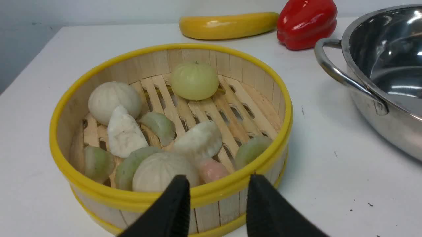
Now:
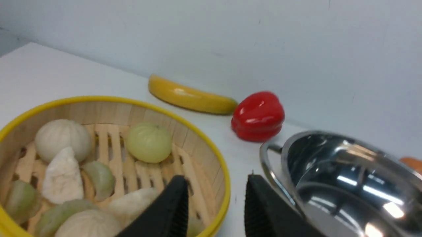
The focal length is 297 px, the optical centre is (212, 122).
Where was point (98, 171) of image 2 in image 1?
[154, 120]
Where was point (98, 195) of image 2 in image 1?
[162, 141]
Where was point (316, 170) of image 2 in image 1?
[389, 52]
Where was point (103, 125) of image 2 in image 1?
[147, 79]
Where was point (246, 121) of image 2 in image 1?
[293, 28]
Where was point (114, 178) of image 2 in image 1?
[172, 123]
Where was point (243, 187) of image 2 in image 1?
[307, 98]
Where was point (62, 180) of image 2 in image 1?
[123, 136]
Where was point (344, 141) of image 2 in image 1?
[415, 11]
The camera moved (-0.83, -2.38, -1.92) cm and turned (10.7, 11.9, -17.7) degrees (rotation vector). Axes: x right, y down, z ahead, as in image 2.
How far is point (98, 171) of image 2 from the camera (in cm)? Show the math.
Match in image 1: (154, 120)
Lens distortion: small
Without the rotation = (154, 120) rotated by (-10.7, -11.9, 17.7) degrees = (81, 148)
Shift in y = 148 - 171 = -23 px
Pixels from centre = 148 - 122 = 26 px
Depth = (focal length * move down - pixels from centre * move ahead) / shift = (297 * (-2.38) - 26 * (-1.92)) / (-23) = (-706.86 - (-49.92)) / (-23) = -656.94 / (-23) = 28.6 cm
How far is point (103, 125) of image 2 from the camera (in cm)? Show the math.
Match in image 1: (147, 79)
Lens distortion: small
Without the rotation = (147, 79) rotated by (-10.7, -11.9, 17.7) degrees = (90, 105)
Shift in y = 105 - 125 = -20 px
Pixels from centre = 105 - 122 = -17 px
Depth = (focal length * move down - pixels from centre * move ahead) / shift = (297 * (-2.38) - (-17) * (-1.92)) / (-20) = (-706.86 - 32.64) / (-20) = -739.5 / (-20) = 37.0 cm
